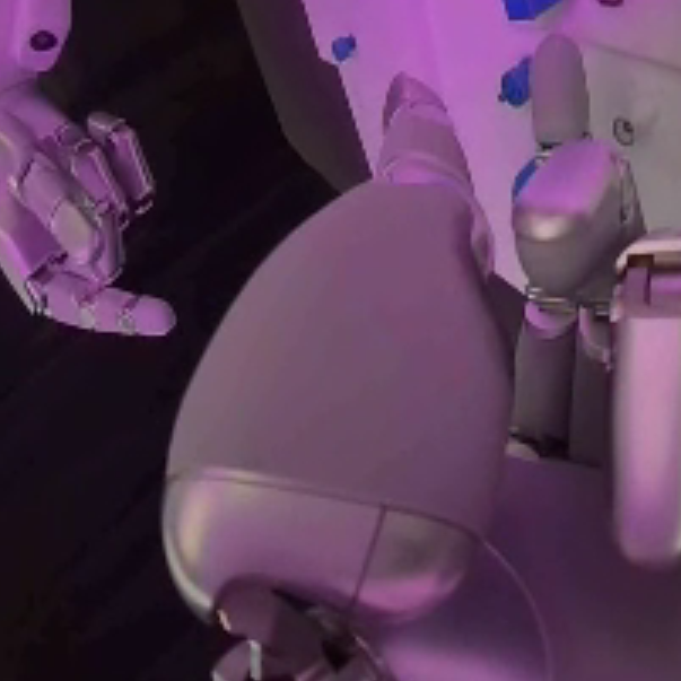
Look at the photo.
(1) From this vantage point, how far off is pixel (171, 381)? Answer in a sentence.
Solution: It's 89.6 centimeters away.
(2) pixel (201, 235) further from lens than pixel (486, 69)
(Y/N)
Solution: Y.
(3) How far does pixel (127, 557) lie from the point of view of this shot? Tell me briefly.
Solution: About 71.7 centimeters from the camera.
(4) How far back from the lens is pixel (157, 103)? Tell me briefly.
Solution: Approximately 80.9 centimeters.
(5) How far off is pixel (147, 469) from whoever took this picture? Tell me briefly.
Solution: Around 80.2 centimeters.
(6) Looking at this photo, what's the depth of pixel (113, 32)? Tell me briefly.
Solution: About 71.0 centimeters.
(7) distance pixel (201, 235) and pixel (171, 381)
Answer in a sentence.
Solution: It's about 25.1 centimeters.
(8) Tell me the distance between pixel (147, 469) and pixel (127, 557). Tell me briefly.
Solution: Approximately 13.0 centimeters.
